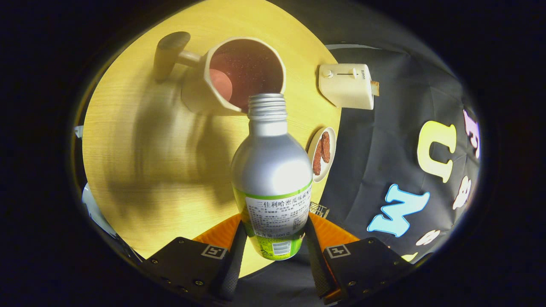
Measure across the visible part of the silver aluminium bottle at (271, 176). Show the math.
Real span ~ 5.6 cm
Edges: (232, 179), (312, 174)
Span in pixels = sqrt((312 - 232)**2 + (179 - 174)**2) = 80 px
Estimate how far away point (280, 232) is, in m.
0.097
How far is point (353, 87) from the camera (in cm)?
29.6
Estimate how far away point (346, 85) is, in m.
0.306
